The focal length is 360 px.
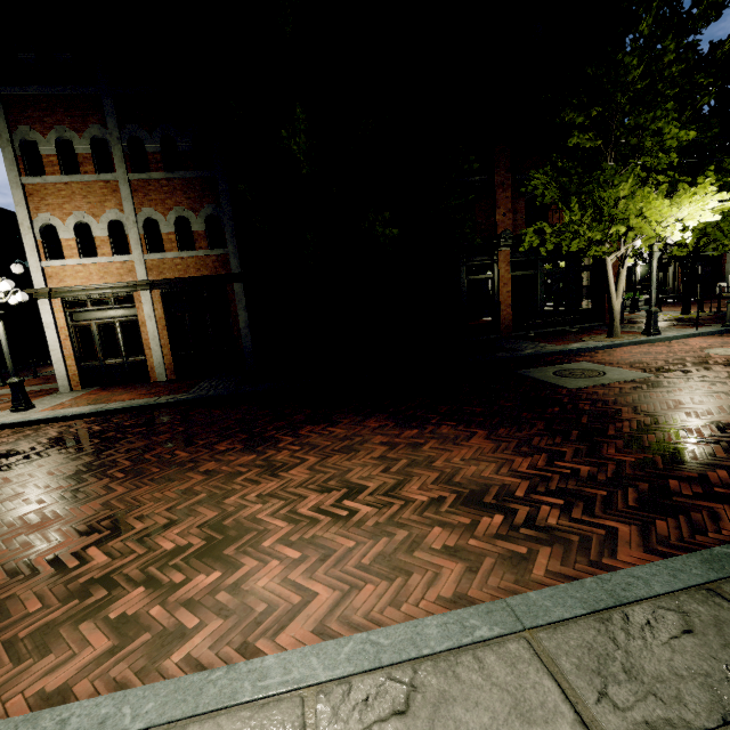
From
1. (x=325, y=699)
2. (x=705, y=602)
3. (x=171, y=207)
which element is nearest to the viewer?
(x=325, y=699)

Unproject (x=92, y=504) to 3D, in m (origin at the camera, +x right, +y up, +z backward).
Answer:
(-3.31, -1.70, -4.44)

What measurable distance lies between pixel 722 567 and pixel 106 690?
3919 mm

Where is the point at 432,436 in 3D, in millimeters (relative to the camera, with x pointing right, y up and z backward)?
(1031, -1083, -5547)

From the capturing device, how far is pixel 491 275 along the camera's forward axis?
15.1m

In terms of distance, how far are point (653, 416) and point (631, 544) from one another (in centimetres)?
343

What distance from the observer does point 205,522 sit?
3.81 meters

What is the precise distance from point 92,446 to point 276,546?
5.36 m

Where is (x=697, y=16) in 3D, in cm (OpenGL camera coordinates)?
(833, 873, -914)

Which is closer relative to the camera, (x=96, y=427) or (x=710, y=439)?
(x=710, y=439)

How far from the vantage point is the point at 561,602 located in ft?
7.39

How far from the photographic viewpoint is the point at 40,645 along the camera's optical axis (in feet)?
8.24

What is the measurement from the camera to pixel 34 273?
11.5 meters

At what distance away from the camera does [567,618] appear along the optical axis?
215cm

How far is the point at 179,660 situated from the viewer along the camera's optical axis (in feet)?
7.51

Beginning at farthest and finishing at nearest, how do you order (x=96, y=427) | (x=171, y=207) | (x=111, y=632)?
1. (x=171, y=207)
2. (x=96, y=427)
3. (x=111, y=632)

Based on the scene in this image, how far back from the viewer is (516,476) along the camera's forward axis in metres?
4.13

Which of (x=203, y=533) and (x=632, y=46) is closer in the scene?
(x=203, y=533)

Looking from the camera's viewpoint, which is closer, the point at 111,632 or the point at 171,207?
the point at 111,632

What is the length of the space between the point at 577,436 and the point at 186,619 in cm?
493

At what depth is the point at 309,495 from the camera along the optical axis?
13.6ft

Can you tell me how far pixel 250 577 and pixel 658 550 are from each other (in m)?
3.21

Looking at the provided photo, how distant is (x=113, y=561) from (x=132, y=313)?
447 inches
